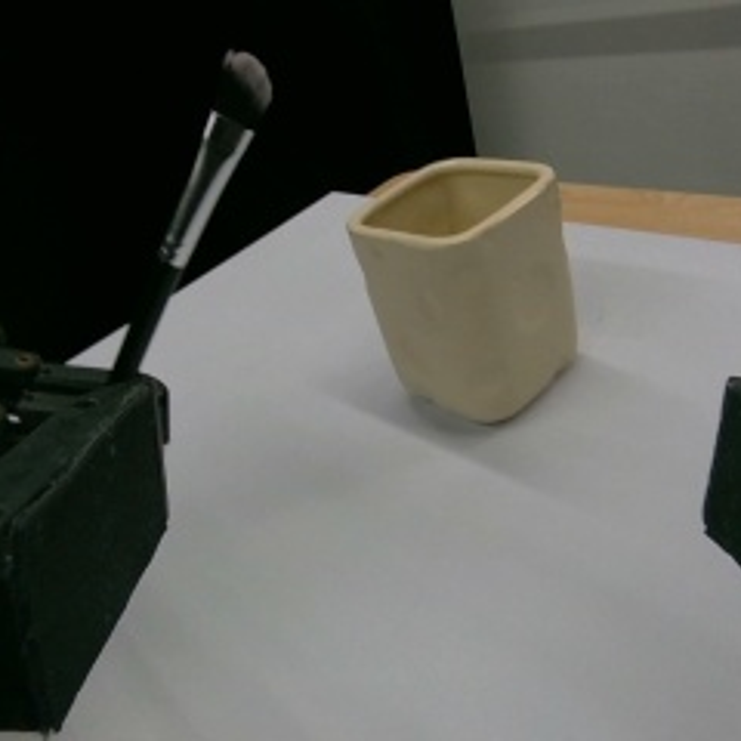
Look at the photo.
Looking at this photo, is the cup or the brush farther from where the picture was taken?
Answer:
The cup.
Confirm or deny: the cup is wider than 70 mm. Yes or no?
Answer:
Yes.
Please give distance of the cup at pixel (x=470, y=285) from the brush at pixel (x=192, y=199). No need to be exact.
Answer:
148 mm.
